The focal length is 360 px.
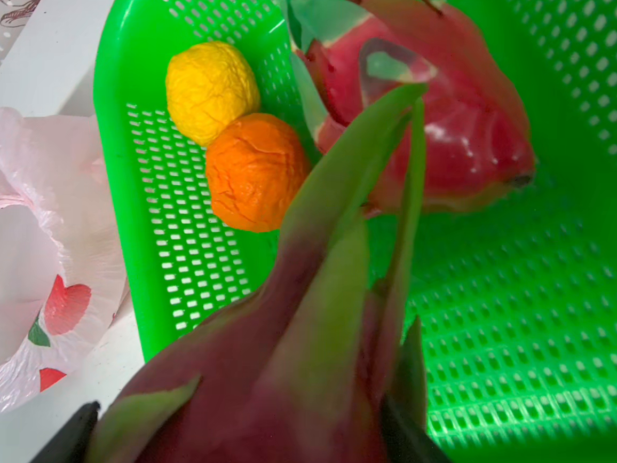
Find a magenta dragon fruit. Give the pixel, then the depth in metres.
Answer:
[255, 425], 0.071 metres

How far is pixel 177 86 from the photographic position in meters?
0.233

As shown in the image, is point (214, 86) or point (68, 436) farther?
point (214, 86)

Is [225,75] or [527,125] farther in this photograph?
[225,75]

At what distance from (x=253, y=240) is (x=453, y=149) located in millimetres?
165

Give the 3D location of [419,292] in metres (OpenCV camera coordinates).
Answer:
(0.063, 0.034, 0.235)

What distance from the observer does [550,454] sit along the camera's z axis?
0.208 m

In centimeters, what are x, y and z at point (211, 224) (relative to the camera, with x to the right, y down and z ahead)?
(-7.4, -0.5, 26.0)

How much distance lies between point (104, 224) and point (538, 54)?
0.284 meters

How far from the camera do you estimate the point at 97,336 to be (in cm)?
27.3

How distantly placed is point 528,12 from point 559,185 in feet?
0.269

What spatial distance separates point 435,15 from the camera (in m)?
0.166

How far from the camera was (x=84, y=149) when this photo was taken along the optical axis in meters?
0.269

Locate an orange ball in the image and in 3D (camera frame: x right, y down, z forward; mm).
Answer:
(252,171), at (-34, -33, 209)

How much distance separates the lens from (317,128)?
0.583ft

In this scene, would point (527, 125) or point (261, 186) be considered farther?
point (261, 186)

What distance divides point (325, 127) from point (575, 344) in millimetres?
158

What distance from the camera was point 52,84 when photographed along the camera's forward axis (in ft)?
1.442

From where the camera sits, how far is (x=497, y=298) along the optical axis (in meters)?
0.219

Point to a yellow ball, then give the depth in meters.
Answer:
(211, 89), 0.232 meters
